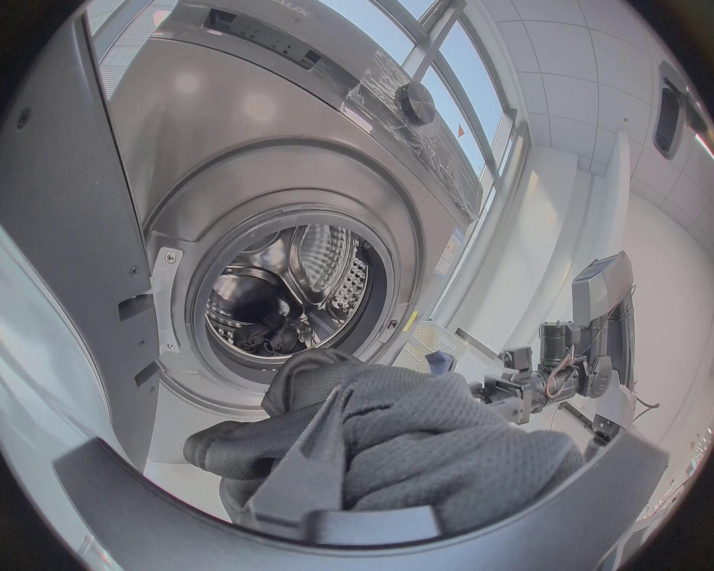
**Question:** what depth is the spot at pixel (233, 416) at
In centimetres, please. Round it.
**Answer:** 26 centimetres

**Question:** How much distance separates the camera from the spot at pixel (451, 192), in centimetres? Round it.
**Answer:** 30 centimetres

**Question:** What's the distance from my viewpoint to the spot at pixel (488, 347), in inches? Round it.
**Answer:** 78 inches

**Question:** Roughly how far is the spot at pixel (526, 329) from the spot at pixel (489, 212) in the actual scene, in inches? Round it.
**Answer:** 58 inches

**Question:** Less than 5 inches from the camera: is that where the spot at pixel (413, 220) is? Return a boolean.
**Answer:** false

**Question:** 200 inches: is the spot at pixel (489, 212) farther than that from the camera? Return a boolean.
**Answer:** false

